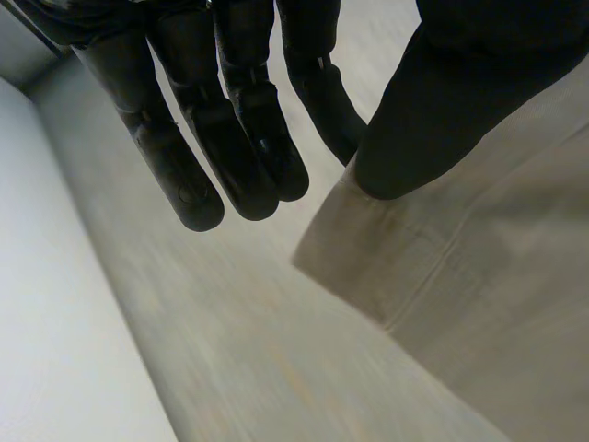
For the surface at <305, 308> versus the surface at <74, 91>, the deeper object is the surface at <74, 91>.
The surface at <212, 383> appears at a camera distance of 0.647 metres.
Measured point to point, the surface at <316, 147> and the surface at <74, 91> are 0.795 metres apart.
Depth-wise, of the surface at <316, 147> and the surface at <391, 389>, the nearer is the surface at <391, 389>.
Along the camera's viewing axis, the surface at <440, 421> is 0.526 metres out.
The surface at <368, 382> has a depth from the camera of 0.574 metres.
